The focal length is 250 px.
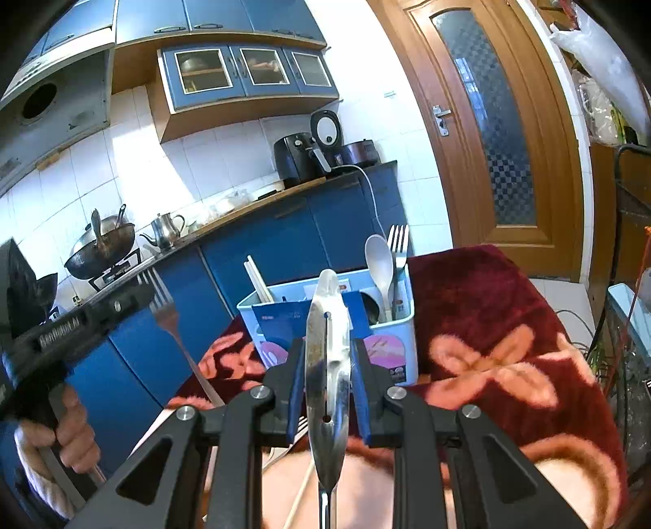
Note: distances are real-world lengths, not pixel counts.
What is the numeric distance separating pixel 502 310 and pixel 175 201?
1.30 meters

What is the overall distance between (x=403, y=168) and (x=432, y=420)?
1.57m

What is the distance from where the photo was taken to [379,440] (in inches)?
2.64

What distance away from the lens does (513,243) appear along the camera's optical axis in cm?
111.4

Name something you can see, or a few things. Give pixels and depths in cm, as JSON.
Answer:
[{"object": "metal spoon", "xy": [328, 346], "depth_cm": 11.4}, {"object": "metal fork", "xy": [167, 313], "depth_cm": 18.3}, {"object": "light blue utensil box", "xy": [401, 326], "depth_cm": 22.2}, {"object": "dark red flowered blanket", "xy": [488, 326], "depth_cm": 26.5}]

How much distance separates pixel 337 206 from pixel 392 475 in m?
1.05

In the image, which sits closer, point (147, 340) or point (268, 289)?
point (268, 289)

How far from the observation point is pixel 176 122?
77.7 centimetres

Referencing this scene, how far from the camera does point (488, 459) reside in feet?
0.15

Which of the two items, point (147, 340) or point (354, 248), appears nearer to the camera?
point (147, 340)

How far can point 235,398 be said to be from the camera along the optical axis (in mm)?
75

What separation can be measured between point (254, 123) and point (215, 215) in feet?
2.37

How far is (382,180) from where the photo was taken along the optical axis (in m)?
1.32

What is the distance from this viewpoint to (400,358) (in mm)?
234

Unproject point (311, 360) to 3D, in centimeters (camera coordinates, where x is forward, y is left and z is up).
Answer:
(10.8, 0.6, -3.5)

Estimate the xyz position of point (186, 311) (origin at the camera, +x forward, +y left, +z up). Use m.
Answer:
(0.656, 0.415, -0.085)

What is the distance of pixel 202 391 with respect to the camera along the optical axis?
33.0cm

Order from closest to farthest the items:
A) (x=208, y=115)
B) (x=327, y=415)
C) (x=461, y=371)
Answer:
(x=327, y=415), (x=461, y=371), (x=208, y=115)
